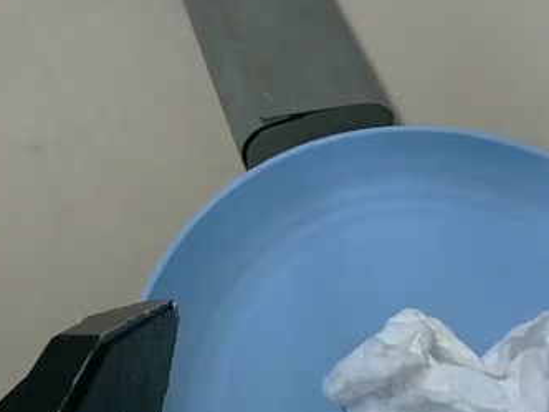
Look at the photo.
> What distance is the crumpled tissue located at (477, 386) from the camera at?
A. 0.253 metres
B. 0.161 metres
B. 0.161 metres
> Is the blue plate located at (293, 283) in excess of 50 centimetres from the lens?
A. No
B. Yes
A. No
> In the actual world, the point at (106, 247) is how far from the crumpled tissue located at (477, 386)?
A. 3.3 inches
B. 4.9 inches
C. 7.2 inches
B. 4.9 inches
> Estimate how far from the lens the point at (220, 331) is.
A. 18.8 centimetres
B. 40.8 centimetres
A. 18.8 centimetres
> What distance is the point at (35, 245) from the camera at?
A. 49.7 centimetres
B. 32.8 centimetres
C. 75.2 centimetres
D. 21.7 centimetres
D. 21.7 centimetres
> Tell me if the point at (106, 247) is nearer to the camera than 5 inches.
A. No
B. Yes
A. No
